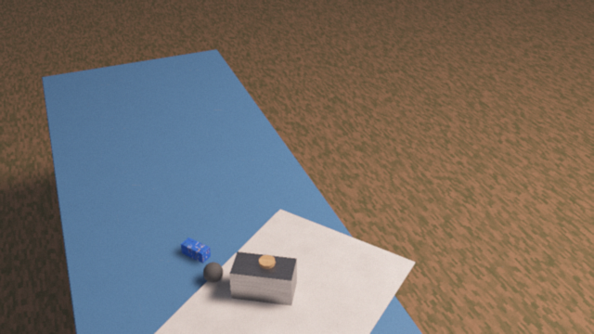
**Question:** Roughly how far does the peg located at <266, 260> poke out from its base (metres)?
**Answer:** 0.007

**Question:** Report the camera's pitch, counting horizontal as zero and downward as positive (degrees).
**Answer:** 35

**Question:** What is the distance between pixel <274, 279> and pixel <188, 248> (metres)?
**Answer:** 0.213

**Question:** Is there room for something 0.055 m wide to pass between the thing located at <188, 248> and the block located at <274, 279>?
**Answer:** yep

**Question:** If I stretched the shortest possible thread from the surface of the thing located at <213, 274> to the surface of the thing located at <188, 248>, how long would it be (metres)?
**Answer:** 0.032

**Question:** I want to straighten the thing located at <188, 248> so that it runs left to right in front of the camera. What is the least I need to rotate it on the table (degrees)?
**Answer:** 32

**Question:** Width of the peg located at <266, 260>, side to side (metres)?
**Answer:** 0.029

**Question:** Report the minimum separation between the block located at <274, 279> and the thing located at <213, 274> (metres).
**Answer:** 0.026

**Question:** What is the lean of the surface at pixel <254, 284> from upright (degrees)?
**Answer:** 0

